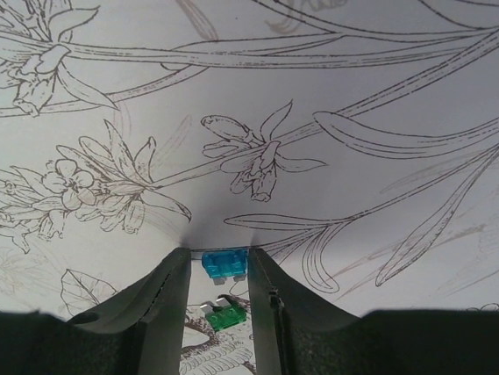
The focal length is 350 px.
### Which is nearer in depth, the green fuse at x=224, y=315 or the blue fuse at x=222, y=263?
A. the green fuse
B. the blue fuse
B

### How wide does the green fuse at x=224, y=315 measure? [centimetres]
1.8 centimetres

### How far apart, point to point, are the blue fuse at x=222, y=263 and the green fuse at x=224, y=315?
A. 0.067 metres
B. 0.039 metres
B

